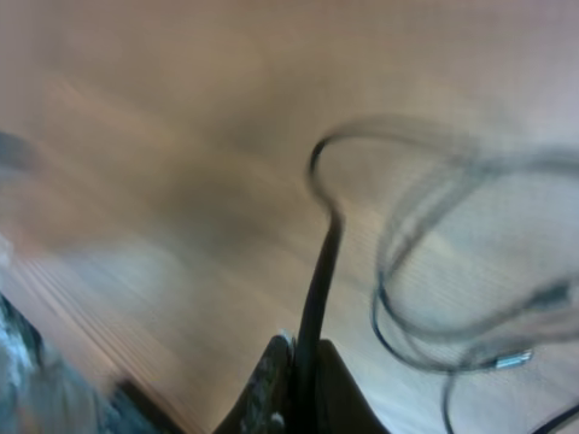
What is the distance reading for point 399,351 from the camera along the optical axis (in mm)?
375

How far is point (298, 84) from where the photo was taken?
444 millimetres

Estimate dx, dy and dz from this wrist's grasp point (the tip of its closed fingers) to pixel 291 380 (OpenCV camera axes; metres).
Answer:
(-0.005, -0.004, -0.022)

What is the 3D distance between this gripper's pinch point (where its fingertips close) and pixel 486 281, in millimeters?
295

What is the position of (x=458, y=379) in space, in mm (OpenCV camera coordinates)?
(154, 147, 346)

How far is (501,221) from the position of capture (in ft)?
1.08

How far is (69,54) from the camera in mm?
691

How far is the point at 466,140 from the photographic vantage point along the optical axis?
0.35 m

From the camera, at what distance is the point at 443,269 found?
355mm

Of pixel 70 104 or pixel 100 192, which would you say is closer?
pixel 100 192

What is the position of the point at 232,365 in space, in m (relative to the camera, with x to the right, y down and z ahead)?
(-0.069, 0.183, 0.484)

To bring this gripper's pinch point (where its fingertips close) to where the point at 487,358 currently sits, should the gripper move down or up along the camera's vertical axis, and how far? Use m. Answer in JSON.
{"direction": "down", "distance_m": 0.090}

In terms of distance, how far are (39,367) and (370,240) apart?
0.66 meters

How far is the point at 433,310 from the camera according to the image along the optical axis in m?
0.36

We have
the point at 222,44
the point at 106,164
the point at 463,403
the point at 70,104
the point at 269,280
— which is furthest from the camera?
the point at 70,104

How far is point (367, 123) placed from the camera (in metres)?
0.40

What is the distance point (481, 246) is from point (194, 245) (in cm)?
34.8

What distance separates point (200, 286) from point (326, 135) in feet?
0.83

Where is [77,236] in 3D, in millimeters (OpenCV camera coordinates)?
(-348, 33, 663)

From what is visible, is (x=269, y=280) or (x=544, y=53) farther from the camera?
(x=269, y=280)

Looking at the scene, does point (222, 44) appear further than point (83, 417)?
No

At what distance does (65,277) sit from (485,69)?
0.69m

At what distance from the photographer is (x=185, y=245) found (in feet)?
1.75

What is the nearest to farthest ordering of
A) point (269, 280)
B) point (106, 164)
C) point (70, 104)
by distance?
point (269, 280) → point (106, 164) → point (70, 104)

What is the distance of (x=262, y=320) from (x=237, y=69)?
30.9 centimetres

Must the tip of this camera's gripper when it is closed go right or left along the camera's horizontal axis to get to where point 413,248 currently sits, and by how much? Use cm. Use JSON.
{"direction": "right", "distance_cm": 11.4}

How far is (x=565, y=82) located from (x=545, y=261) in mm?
148
